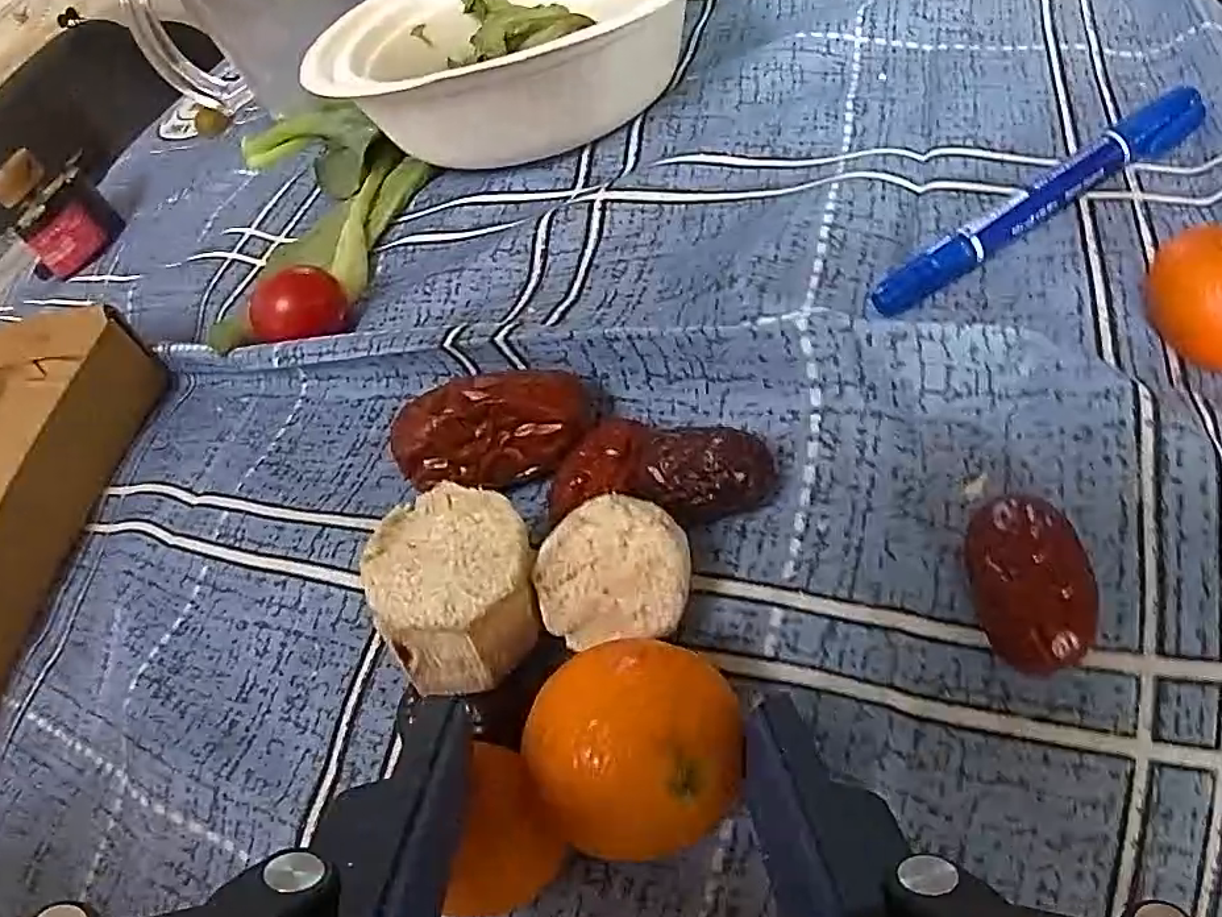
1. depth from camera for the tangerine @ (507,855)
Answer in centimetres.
11.6 centimetres.
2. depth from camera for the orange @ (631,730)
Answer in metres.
0.112 metres.
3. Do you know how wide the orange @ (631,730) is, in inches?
1.3 inches.
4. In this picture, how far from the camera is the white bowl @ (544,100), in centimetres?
22.5 centimetres.
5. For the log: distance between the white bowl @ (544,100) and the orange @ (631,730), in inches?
7.6 inches.
